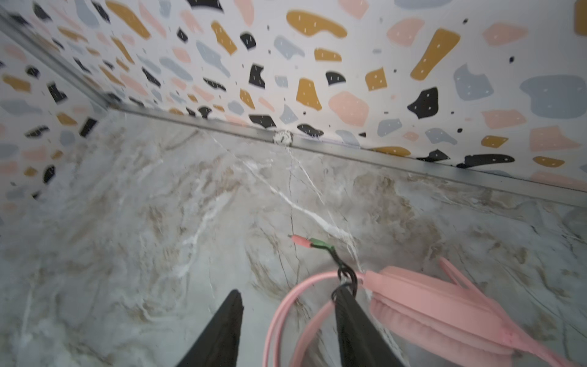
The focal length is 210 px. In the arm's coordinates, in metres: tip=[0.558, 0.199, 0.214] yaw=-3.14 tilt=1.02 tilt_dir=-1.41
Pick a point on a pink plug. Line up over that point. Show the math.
Pink plug: at (300, 241)
Spot straight below the gripper: (321, 306)
Gap right in the picture ≈ -0.027 m
Gap up in the picture ≈ 0.075 m
Picture right, in the arm's axes = (cos(yaw), sin(yaw)) = (cos(-3.14), sin(-3.14)) = (-1.000, -0.002)
Picture up, in the arm's axes = (-sin(yaw), cos(yaw)) = (0.002, -1.000)
Move = gap right · picture right + gap up · picture up = -0.027 · (-1.000, -0.002) + 0.075 · (0.002, -1.000) = (0.027, -0.075) m
New position = tip + move = (0.558, 0.199) + (0.027, -0.075) = (0.585, 0.124) m
Length of the move = √(0.027² + (-0.075)²) = 0.080 m
Lined up to begin with (within 0.02 m)? 0.080 ≥ 0.02, so no
